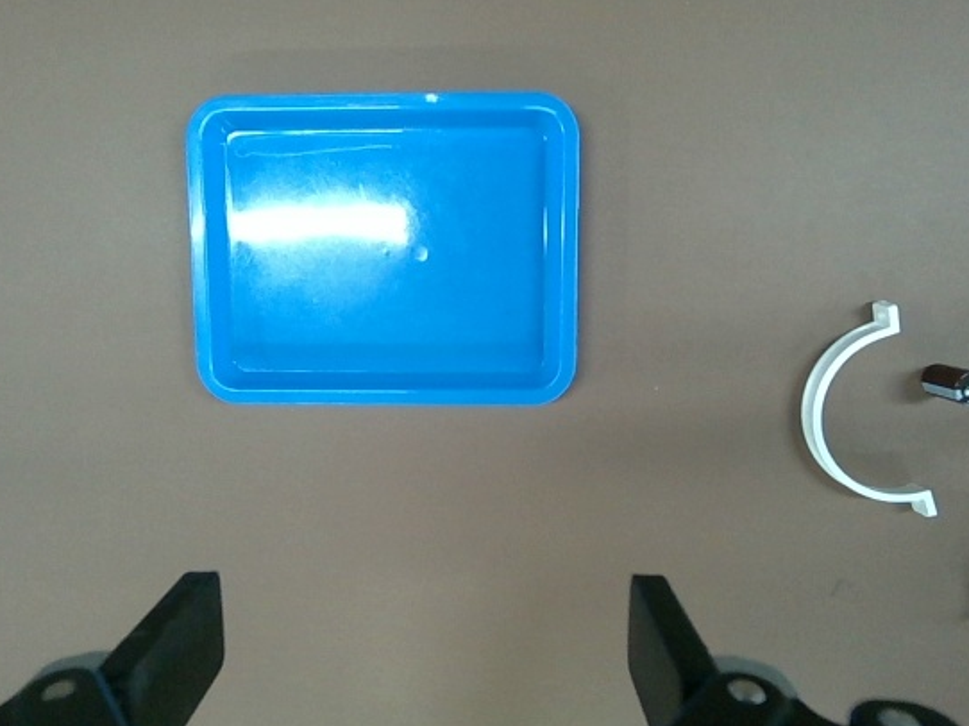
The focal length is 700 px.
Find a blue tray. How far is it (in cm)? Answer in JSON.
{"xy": [213, 254], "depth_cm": 61.0}
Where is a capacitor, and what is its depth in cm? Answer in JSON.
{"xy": [950, 387], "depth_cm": 58.7}
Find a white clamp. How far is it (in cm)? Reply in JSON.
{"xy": [814, 417], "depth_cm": 60.9}
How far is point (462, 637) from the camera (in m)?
0.666
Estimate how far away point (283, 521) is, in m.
0.655
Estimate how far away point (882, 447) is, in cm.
63.2
